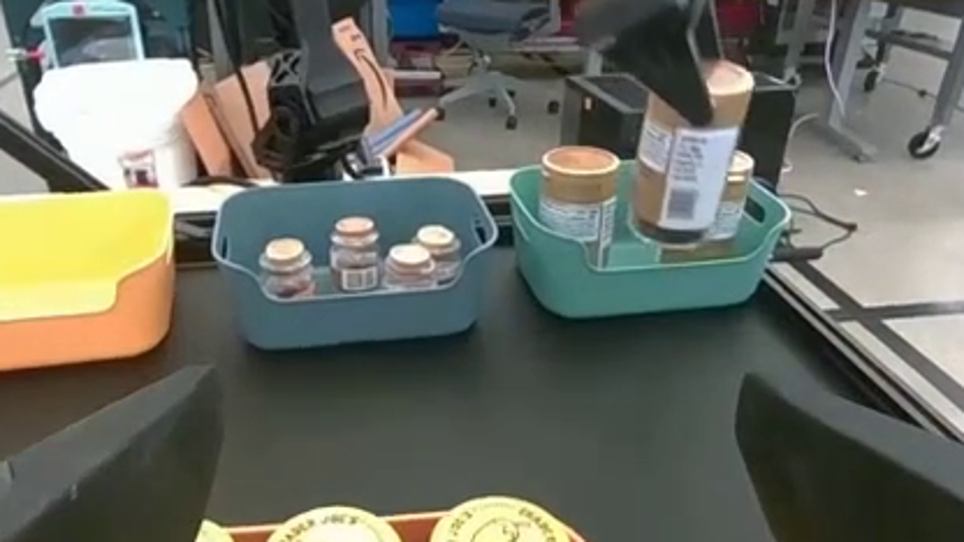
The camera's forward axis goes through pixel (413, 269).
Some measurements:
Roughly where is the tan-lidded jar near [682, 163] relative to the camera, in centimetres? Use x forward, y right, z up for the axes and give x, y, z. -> (45.6, 16.3, 6.5)
